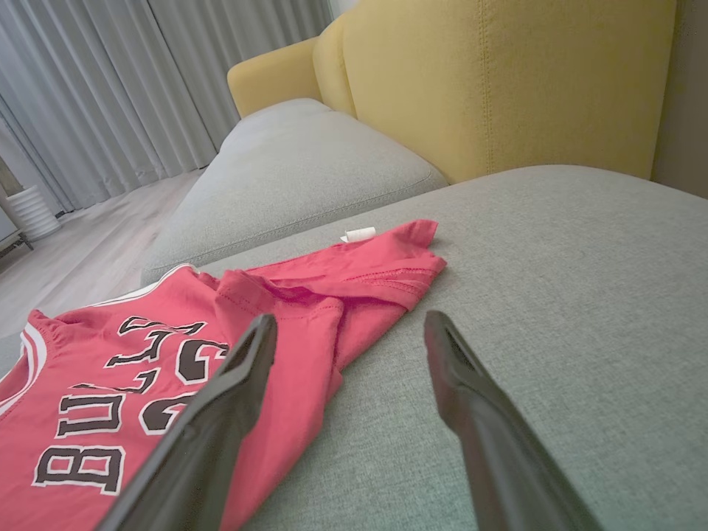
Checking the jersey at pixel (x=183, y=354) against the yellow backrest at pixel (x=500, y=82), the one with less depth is the jersey.
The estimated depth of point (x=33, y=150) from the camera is 3.17 m.
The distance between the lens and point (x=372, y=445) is 0.16 m.
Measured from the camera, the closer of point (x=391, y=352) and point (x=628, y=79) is point (x=391, y=352).
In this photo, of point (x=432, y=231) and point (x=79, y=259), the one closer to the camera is point (x=432, y=231).
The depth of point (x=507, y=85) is 0.51 m.
